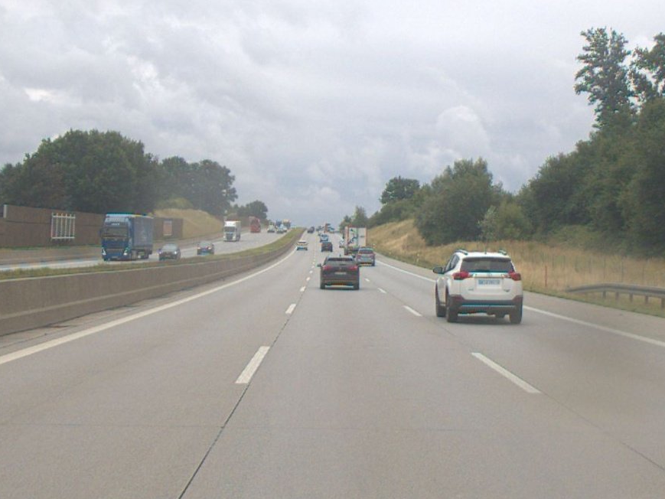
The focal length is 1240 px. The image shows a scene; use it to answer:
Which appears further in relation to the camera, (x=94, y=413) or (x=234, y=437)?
(x=94, y=413)

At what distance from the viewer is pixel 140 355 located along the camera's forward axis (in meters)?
18.7

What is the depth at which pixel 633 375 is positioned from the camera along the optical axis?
16566 mm

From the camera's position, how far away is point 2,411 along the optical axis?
12.0 meters

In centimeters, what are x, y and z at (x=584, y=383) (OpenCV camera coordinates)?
(315, 159, 1535)

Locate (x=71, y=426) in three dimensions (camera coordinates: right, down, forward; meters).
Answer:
(-2.29, 1.48, 10.90)

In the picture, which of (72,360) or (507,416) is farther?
(72,360)

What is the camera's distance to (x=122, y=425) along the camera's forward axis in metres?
11.1

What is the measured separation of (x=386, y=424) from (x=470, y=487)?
3.07 metres

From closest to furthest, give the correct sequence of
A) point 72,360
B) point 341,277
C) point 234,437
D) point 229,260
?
point 234,437, point 72,360, point 341,277, point 229,260

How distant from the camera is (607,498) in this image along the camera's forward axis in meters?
8.04

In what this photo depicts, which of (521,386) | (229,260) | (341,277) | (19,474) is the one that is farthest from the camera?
(229,260)

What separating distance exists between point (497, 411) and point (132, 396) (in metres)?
3.97

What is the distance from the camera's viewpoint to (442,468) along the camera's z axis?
9.05 meters

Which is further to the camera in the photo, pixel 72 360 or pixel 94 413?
pixel 72 360

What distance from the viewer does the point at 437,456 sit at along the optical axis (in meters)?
9.55

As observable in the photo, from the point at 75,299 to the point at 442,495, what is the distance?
22.3m

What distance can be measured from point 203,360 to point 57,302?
1051 centimetres

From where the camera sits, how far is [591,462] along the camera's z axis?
926cm

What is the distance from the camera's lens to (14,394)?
1341cm

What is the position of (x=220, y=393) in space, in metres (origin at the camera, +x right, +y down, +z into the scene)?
(-1.23, 1.52, 13.66)

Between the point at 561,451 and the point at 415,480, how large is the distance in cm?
182

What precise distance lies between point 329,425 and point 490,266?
16.7 metres
